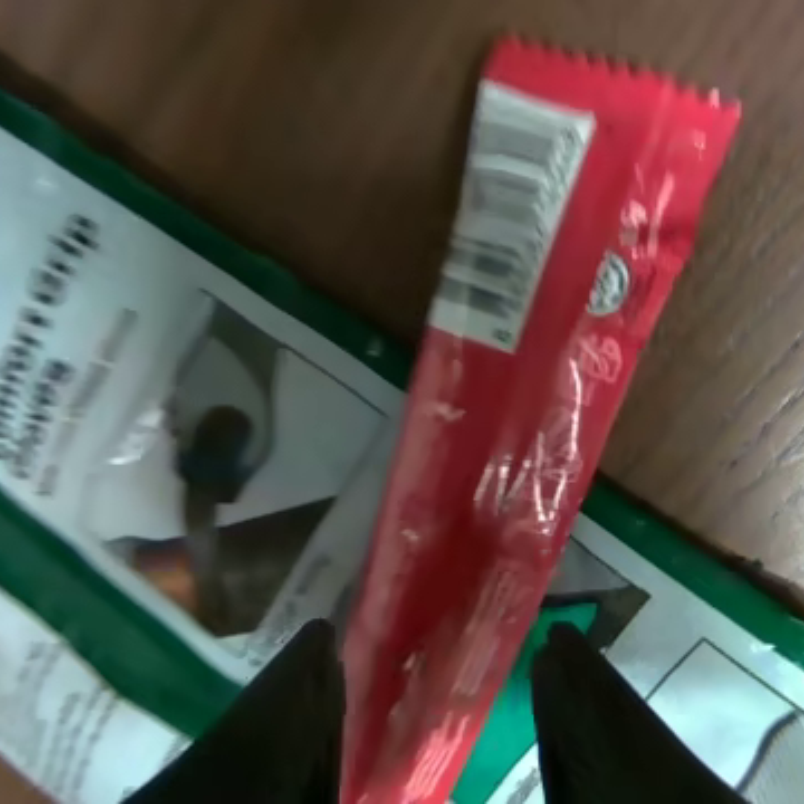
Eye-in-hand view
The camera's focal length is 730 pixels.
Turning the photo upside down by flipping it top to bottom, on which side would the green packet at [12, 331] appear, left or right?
left

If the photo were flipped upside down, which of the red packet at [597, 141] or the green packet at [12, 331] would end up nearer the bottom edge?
the red packet

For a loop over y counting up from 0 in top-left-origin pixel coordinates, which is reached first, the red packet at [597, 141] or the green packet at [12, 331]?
the red packet

